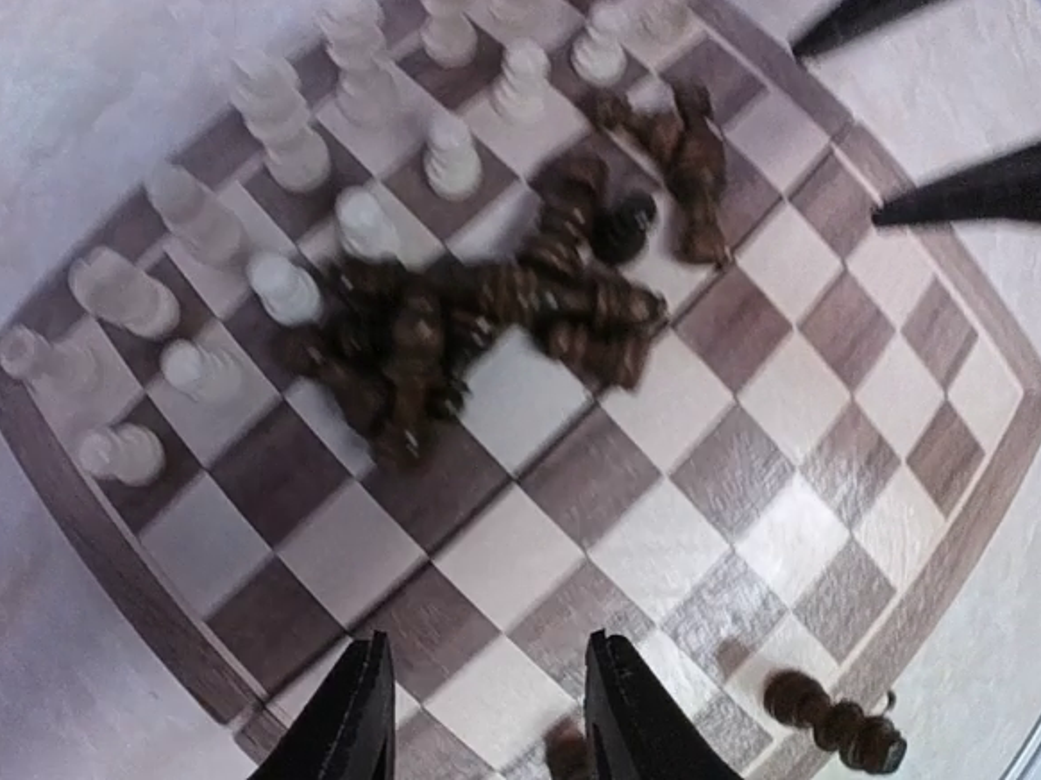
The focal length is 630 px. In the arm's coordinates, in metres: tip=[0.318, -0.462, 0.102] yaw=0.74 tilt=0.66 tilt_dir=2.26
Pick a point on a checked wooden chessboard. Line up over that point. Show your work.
Checked wooden chessboard: pixel (802, 483)
Where the gripper would land: (475, 593)
Error right in the picture ≈ 0.097 m
Error up in the picture ≈ 0.024 m
Picture right, in the arm's axes = (cos(yaw), sin(yaw)) = (cos(0.74), sin(0.74)) = (0.738, 0.674)
Picture up, in the arm's axes = (-sin(yaw), cos(yaw)) = (-0.674, 0.738)
Move = error right × picture right + error up × picture up = 0.097 × (0.738, 0.674) + 0.024 × (-0.674, 0.738) = (0.055, 0.083) m
Target = tip + move = (0.318, -0.462) + (0.055, 0.083) = (0.373, -0.379) m
Distance to move = √(0.055² + 0.083²) = 0.100 m
Lined up before the move (within 0.02 m)? 0.100 ≥ 0.02, so no
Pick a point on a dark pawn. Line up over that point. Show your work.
Dark pawn: pixel (623, 229)
Where the gripper would land: (475, 593)
Error right in the picture ≈ 0.038 m
Error up in the picture ≈ 0.092 m
Picture right, in the arm's axes = (cos(yaw), sin(yaw)) = (cos(0.74), sin(0.74)) = (0.738, 0.674)
Picture up, in the arm's axes = (-sin(yaw), cos(yaw)) = (-0.674, 0.738)
Move = error right × picture right + error up × picture up = 0.038 × (0.738, 0.674) + 0.092 × (-0.674, 0.738) = (-0.034, 0.094) m
Target = tip + move = (0.318, -0.462) + (-0.034, 0.094) = (0.284, -0.368) m
Distance to move = √((-0.034)² + 0.094²) = 0.100 m
Lined up before the move (within 0.02 m)? 0.100 ≥ 0.02, so no
